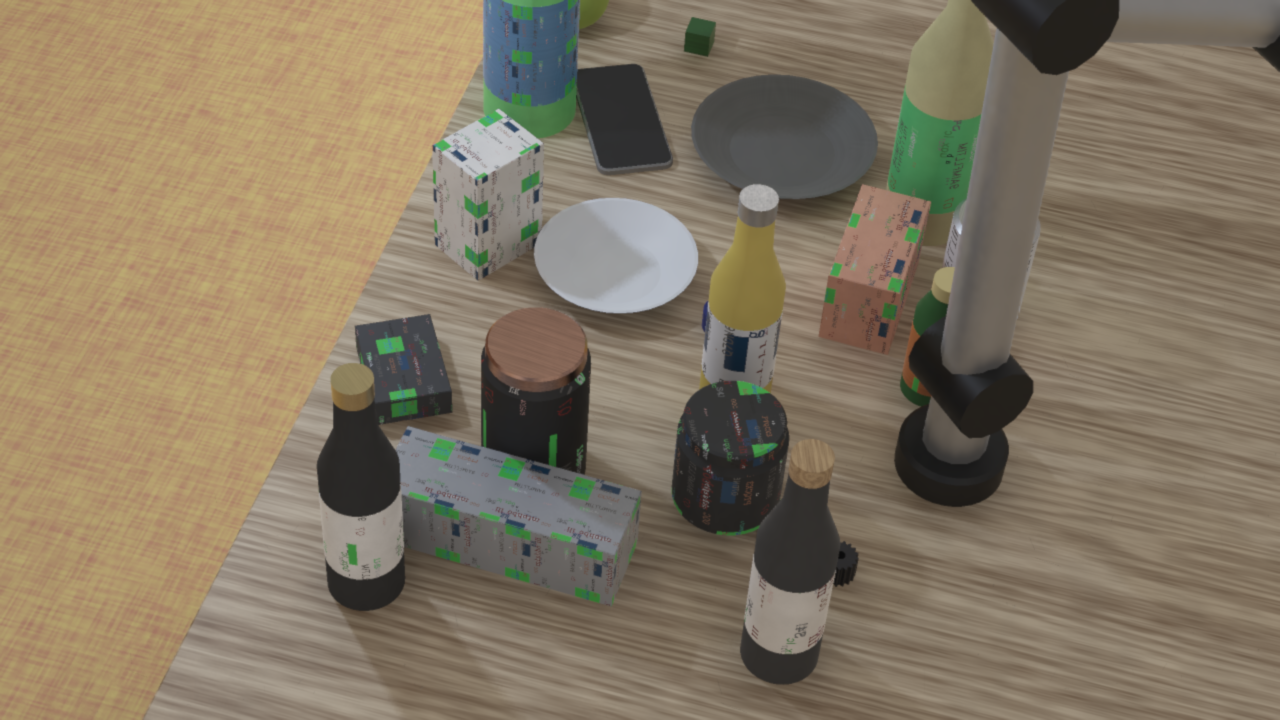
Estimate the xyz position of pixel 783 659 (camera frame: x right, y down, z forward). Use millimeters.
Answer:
(106, 222, 1580)

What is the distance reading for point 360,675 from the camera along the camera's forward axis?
1590 millimetres

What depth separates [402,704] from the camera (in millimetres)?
1575

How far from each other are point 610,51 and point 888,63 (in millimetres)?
275

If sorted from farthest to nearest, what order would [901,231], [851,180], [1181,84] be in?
[1181,84]
[851,180]
[901,231]

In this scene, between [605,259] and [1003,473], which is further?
[605,259]

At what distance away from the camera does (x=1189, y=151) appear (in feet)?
6.71

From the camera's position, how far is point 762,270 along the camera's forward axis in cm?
166.1

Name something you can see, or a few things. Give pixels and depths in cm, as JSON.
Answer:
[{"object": "box", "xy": [487, 193], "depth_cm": 180.9}]

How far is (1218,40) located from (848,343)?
1.505 ft

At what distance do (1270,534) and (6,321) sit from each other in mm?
1694

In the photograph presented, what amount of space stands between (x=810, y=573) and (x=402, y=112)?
171.7 centimetres

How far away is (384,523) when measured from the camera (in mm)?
1563

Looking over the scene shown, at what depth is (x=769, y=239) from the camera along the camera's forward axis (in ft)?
5.40

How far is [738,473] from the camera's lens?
5.374 ft

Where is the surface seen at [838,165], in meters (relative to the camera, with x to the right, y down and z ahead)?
(0.185, -0.182, 1.994)

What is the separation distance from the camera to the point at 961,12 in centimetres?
177.1
